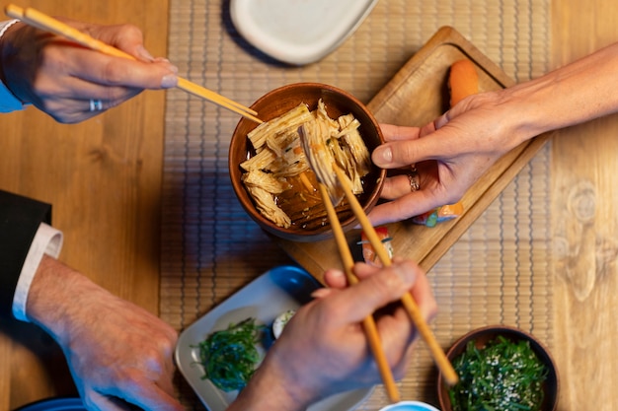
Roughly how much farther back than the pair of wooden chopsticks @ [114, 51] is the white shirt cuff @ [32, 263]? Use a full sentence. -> Along the viewing axis, the white shirt cuff @ [32, 263] lies beyond the pair of wooden chopsticks @ [114, 51] by 0.17 m.
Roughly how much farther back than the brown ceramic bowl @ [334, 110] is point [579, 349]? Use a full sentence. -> Along the viewing axis, point [579, 349] lies beyond the brown ceramic bowl @ [334, 110] by 0.12 m.
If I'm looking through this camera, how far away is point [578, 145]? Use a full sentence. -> Measured from the camera, point [578, 145] is 0.91 m away.
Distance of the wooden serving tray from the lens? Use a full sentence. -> In this image, the depth of the wooden serving tray is roughly 0.85 m.
